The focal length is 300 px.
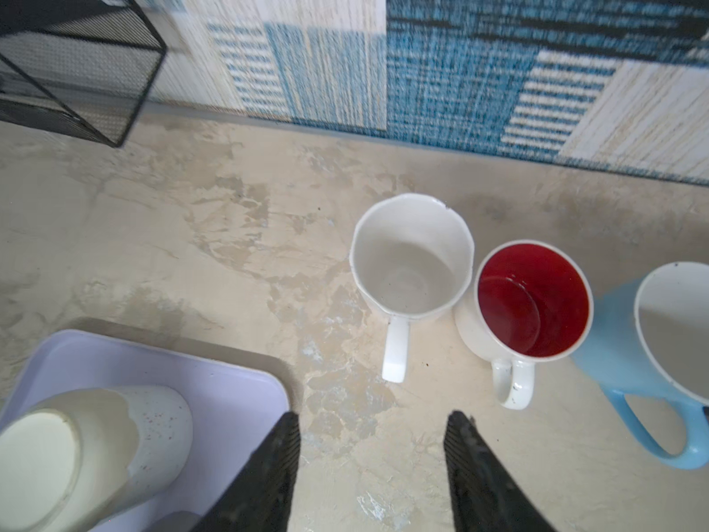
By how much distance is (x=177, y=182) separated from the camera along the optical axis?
1.250 ft

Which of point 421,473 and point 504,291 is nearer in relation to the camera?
point 421,473

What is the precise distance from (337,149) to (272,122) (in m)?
0.112

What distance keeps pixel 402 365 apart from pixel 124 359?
11.35 inches

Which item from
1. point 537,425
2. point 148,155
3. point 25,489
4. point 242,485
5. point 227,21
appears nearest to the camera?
point 242,485

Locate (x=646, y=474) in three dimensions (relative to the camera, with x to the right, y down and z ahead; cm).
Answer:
(24.1, 16.1, 23.4)

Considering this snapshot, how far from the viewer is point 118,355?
1.034 feet

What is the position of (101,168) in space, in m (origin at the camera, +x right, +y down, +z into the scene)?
(-0.322, -0.117, 0.402)

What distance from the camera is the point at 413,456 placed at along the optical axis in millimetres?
259

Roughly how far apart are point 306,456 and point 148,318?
21.1 cm

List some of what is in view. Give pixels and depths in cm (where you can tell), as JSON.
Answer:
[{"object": "blue mug", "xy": [706, 331], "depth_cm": 19.1}, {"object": "red-lined mug", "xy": [531, 300], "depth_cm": 27.8}, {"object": "white mug", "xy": [407, 262]}]

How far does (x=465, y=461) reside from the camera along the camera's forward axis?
0.075 meters

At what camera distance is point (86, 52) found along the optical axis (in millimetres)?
369

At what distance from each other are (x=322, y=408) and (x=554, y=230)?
28.9cm

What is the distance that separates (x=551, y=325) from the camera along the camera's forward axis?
25.0 centimetres

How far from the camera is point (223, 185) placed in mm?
372

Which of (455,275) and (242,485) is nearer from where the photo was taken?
(242,485)

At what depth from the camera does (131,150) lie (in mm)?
407
